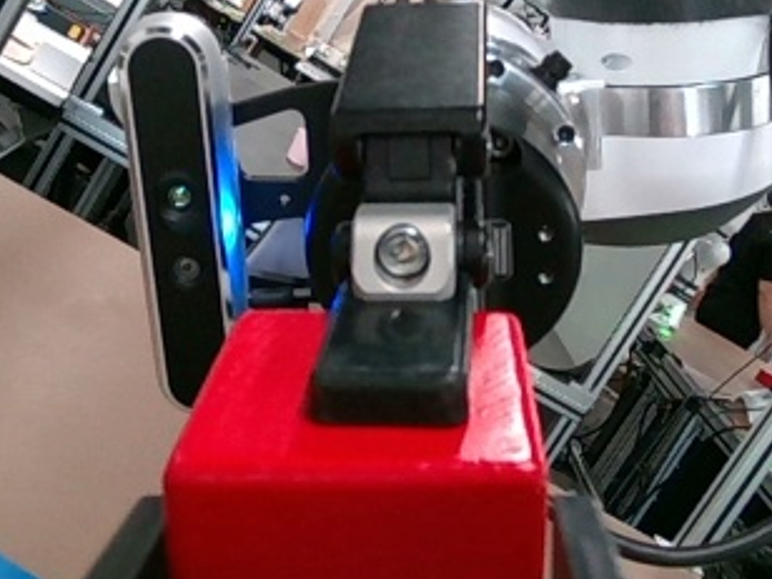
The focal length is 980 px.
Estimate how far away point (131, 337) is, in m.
1.062
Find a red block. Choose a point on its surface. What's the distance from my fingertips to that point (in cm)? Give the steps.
Where the fingertips would meet: at (367, 541), depth ≈ 16.4 cm
Red block: at (357, 565), depth ≈ 13.0 cm
Ahead = object depth - fingertip depth = 13.0 - 16.4 = -3.4 cm
Right of the fingertips ≈ 0.1 cm
Down from the fingertips ≈ -1.0 cm
Distance = sqrt(ahead^2 + right^2 + down^2) = sqrt((-3.4)^2 + 0.1^2 + (-1.0)^2) = 3.5 cm
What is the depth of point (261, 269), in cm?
27.7
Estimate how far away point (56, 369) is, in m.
0.910
